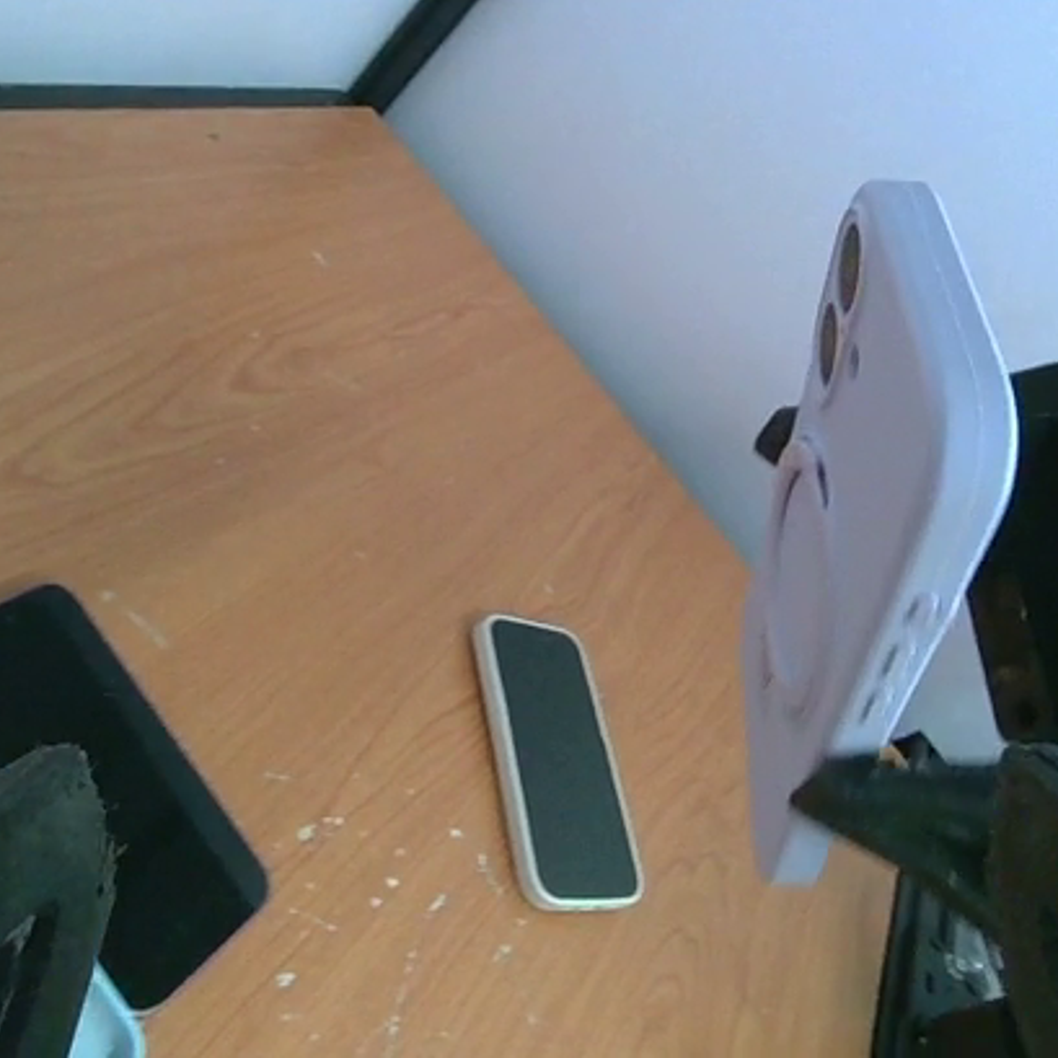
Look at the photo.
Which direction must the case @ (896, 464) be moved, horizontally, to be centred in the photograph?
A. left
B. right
A. left
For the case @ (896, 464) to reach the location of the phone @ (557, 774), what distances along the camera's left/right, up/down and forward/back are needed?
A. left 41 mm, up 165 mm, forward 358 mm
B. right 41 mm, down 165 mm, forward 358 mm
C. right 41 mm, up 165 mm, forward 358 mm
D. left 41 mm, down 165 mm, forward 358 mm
D. left 41 mm, down 165 mm, forward 358 mm
